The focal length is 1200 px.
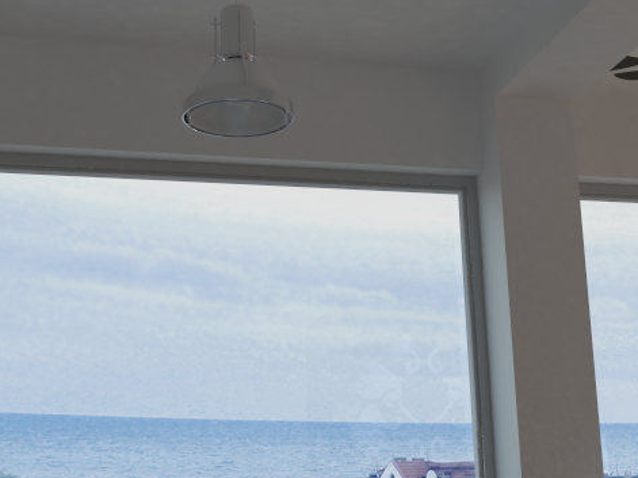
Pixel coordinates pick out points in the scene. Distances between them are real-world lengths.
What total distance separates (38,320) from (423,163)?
1882 mm

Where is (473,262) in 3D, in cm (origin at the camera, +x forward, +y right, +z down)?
(572, 74, 11)

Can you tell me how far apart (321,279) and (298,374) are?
456 mm

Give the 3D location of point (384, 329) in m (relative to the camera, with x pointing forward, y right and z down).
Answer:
(5.56, 0.30, 0.42)

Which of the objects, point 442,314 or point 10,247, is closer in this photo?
point 10,247

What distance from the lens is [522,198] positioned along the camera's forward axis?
5.54 m

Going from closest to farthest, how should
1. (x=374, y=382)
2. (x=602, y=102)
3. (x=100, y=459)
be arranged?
(x=100, y=459)
(x=374, y=382)
(x=602, y=102)

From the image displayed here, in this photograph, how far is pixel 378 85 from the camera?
5.74 meters

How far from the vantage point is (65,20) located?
5242mm

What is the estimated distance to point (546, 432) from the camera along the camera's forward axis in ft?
17.3

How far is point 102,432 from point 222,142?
4.52 feet

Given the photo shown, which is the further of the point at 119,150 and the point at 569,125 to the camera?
the point at 569,125

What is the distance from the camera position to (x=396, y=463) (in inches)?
213

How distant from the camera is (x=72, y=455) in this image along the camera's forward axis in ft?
16.7

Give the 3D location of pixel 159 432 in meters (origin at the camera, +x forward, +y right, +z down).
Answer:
(5.20, -0.68, 0.83)

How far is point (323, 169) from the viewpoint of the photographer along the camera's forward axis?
5667mm

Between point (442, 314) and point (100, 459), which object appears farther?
point (442, 314)

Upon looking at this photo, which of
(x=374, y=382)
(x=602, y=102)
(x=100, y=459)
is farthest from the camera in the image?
(x=602, y=102)

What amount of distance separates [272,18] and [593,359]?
224 centimetres

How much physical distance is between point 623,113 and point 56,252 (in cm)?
286

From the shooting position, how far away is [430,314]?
563 centimetres

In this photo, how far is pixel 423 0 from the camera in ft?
16.7

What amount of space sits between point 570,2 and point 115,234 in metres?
2.21
